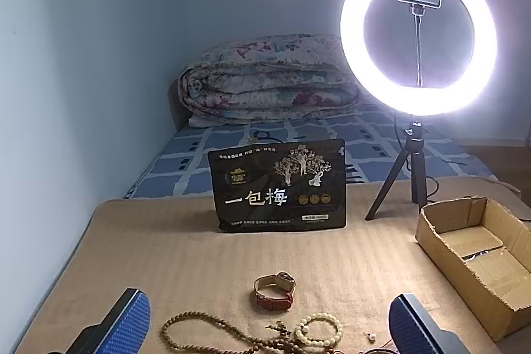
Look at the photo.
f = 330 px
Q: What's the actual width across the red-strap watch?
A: 0.059 m.
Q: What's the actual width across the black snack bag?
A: 0.159 m.
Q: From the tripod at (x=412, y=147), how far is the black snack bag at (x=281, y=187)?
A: 0.245 m.
